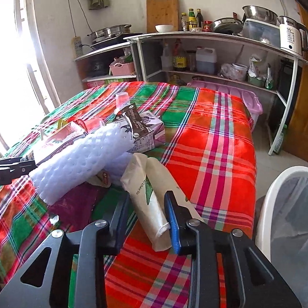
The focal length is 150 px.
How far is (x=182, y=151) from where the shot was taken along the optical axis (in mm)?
198

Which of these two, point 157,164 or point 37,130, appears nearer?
point 157,164

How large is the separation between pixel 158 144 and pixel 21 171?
198 mm

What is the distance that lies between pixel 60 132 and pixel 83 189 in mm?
83

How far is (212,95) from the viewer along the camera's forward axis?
32.3cm

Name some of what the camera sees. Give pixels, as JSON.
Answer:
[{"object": "shelves", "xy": [218, 40]}]

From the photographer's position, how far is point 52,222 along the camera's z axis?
0.121 meters

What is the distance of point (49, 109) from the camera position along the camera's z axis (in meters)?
1.105

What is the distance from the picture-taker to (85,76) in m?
1.225

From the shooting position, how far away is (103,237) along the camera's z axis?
0.066m

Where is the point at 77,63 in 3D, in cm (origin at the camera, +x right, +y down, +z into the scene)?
(-72.8, -89.6, 107.8)

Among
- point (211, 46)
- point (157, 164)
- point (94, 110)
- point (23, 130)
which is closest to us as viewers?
point (157, 164)

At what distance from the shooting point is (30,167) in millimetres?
142

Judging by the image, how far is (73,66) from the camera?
1057mm

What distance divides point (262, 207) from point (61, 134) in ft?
0.853

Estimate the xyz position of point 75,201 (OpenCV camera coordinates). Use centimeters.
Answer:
(-8.0, 4.9, 13.0)

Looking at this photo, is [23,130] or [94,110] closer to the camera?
[94,110]

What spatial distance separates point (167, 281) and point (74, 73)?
1569 millimetres
